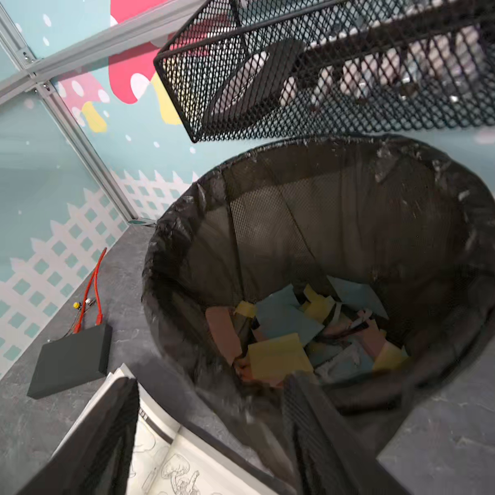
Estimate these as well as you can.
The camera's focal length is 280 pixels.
(1) I need to center on the black-lined bin at pixel (x=163, y=257). Shift left or right?
Solution: Left.
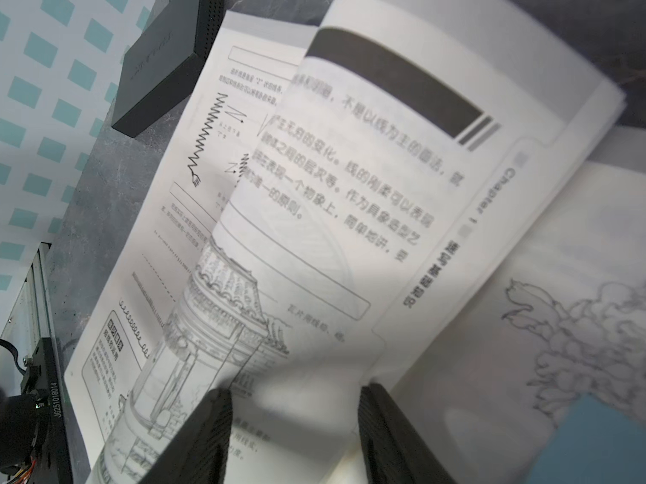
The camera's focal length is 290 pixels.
(2) I need to center on the blue sticky note at pixel (x=622, y=460). Shift left or right?
Solution: Right.
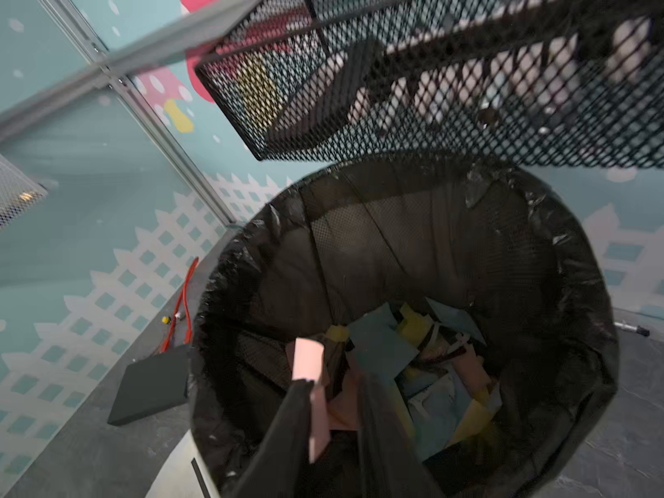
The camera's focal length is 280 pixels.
(3) I need to center on the bin at pixel (x=582, y=276). Shift left or right?
Solution: Right.
